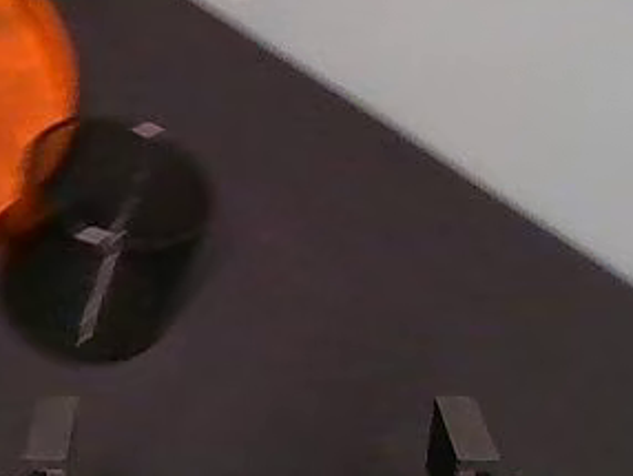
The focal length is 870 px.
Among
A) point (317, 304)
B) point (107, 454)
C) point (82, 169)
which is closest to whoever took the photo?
point (107, 454)

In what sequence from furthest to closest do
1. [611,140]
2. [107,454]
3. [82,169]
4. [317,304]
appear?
[611,140]
[317,304]
[82,169]
[107,454]

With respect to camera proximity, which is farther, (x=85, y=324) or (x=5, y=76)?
(x=5, y=76)

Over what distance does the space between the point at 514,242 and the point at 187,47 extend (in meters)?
0.209

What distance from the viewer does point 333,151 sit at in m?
0.464

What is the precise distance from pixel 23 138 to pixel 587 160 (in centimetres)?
28.9

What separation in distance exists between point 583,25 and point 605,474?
0.215 m

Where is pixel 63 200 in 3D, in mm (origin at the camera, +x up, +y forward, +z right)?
(14, 318, -95)

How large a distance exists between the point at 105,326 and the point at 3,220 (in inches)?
2.52

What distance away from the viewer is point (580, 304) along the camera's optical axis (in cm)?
44.4

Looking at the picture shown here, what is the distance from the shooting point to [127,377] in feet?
0.996

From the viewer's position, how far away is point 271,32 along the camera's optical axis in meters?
0.525

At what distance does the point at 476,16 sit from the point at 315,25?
97 mm

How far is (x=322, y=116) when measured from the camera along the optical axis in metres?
0.487

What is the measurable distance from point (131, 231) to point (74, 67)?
0.451 feet

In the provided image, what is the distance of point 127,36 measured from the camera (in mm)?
474

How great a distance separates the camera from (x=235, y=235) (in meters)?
0.383

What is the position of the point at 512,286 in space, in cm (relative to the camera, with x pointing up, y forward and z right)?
(-2.3, 43.4, 9.3)

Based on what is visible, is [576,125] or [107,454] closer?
[107,454]

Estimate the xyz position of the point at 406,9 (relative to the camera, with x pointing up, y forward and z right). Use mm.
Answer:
(127, 481, 49)

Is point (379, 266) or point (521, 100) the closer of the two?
point (379, 266)

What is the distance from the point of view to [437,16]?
47.5 centimetres

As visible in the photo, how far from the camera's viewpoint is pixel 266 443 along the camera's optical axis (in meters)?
0.307
